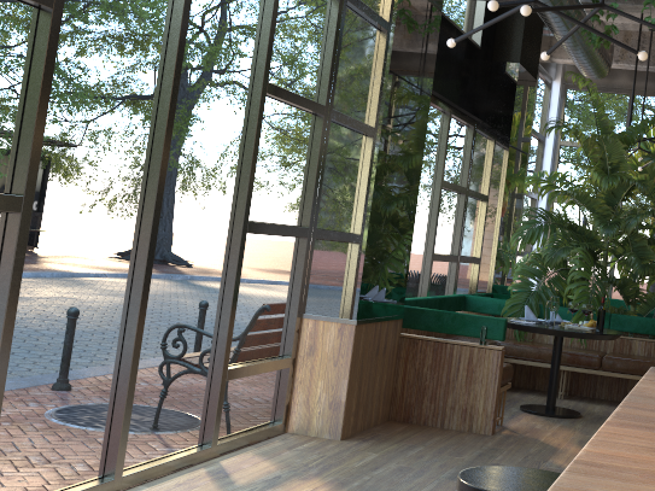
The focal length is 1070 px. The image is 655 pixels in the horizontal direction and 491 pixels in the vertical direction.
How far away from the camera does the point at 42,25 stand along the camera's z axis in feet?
14.8

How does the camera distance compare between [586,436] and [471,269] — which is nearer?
[586,436]

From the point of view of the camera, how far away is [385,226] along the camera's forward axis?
7457mm

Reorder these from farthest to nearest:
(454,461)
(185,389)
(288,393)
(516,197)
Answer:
1. (516,197)
2. (288,393)
3. (454,461)
4. (185,389)

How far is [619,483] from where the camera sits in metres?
1.49

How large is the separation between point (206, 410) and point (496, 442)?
225 cm

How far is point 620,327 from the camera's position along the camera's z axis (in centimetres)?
1027

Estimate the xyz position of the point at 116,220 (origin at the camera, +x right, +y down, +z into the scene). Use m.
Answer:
(-0.95, -0.12, 5.24)

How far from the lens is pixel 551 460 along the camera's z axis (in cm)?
708

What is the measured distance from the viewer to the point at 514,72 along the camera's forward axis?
427 inches

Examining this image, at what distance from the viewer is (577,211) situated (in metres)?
14.8

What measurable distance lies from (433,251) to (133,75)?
5292mm

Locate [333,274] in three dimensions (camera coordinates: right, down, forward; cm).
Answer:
(5, 19, 721)

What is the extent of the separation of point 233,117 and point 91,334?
1563mm

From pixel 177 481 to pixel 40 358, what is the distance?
1223 mm

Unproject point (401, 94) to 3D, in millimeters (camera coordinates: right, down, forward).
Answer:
(498, -1040, 7411)

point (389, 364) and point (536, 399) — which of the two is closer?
point (389, 364)

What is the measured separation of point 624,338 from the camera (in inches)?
448

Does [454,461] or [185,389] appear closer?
[185,389]

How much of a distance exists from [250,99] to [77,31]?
1.66 meters

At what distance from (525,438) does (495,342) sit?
2428 millimetres

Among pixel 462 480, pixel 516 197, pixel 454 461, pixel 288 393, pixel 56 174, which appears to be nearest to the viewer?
pixel 462 480

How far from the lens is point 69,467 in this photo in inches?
204
